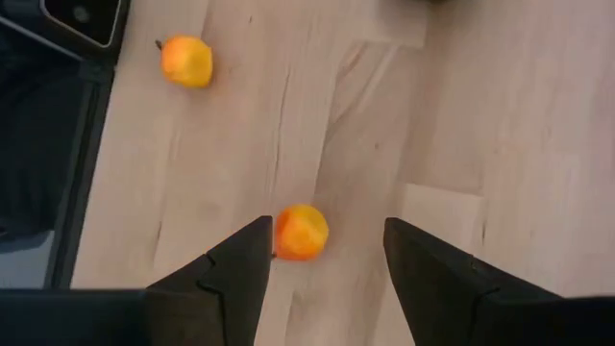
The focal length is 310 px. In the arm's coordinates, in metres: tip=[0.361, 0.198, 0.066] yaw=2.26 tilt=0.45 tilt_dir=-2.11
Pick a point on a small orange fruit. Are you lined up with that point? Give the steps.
Small orange fruit: at (300, 232)
Where the gripper would land: (343, 214)
Error right in the image: about -0.021 m
Error up in the image: about -0.008 m
Image right, in the arm's axes = (cos(yaw), sin(yaw)) = (cos(2.26), sin(2.26)) = (-0.636, 0.772)
Image up, in the arm's axes = (-sin(yaw), cos(yaw)) = (-0.772, -0.636)
Move = error right * image right + error up * image up = -0.021 * (-0.636, 0.772) + (-0.008) * (-0.772, -0.636) = (0.020, -0.011) m
Goal = tip + move = (0.361, 0.198) + (0.020, -0.011) = (0.381, 0.187) m
Distance to move = sqrt(0.020^2 + (-0.011)^2) = 0.023 m
Lined up (within 0.02 m)? 0.023 >= 0.02, so no
